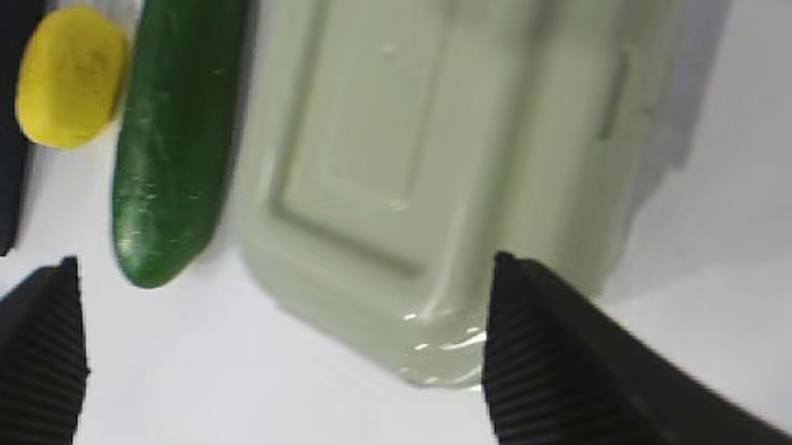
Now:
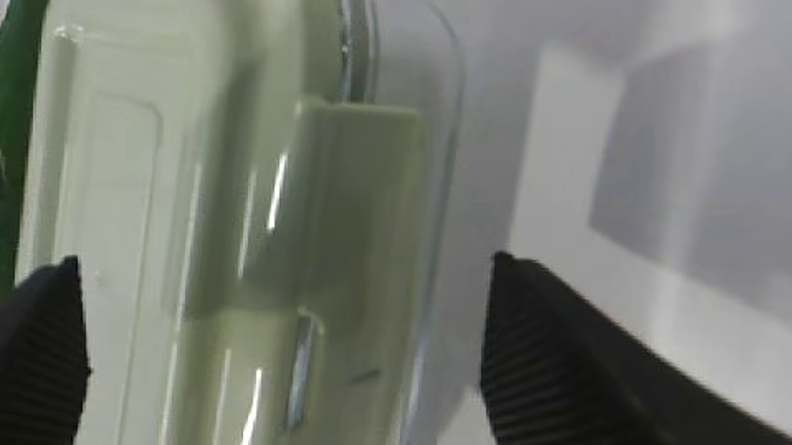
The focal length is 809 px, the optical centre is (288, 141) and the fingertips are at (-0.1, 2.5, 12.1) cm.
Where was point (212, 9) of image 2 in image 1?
out of view
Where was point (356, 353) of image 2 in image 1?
[647, 90]
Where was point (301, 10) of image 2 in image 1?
out of view
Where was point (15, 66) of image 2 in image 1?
out of view
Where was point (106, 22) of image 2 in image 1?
out of view
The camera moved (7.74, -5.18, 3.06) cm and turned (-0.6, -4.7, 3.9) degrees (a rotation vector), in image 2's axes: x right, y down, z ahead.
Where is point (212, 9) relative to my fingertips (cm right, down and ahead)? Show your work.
Match in image 1: out of view, so can't triangulate
Estimated depth ≈ 13.5 cm
Right of the camera = (x - centre x) × depth / focal length = (212 - 288) × 13.5 / 809 = -1.3 cm
Down from the camera = (y - centre y) × depth / focal length = (9 - 141) × 13.5 / 809 = -2.2 cm
From the fingertips = (right, down, depth) - fingertips = (-1.3, -2.2, 13.5) - (-0.1, 2.5, 12.1) = (-1.2, -4.7, 1.4) cm
Is that point where the fingertips would close? no
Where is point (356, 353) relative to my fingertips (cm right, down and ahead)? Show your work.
Match in image 1: (647, 90)
Lens distortion: small
Corrected for the turn = (647, 90) rotated by (0.6, 4.7, -3.9) degrees = (725, 52)
Disparity in x = 725 - 356 = 369 px
Pixels from centre = 725 - 288 = 437 px
Depth = (focal length × move right - pixels from centre × move ahead) / disparity = (809 × 7.74 - 437 × 3.06) / 369 = (6261.66 - 1337.22) / 369 = 4924.44 / 369 = 13.3 cm
Right of the camera = (x - centre x) × depth / focal length = (356 - 288) × 13.3 / 809 = 1.1 cm
Down from the camera = (y - centre y) × depth / focal length = (353 - 141) × 13.3 / 809 = 3.5 cm
From the fingertips = (right, down, depth) - fingertips = (1.1, 3.5, 13.3) - (-0.1, 2.5, 12.1) = (1.2, 1.0, 1.2) cm
Is that point where the fingertips would close? maybe
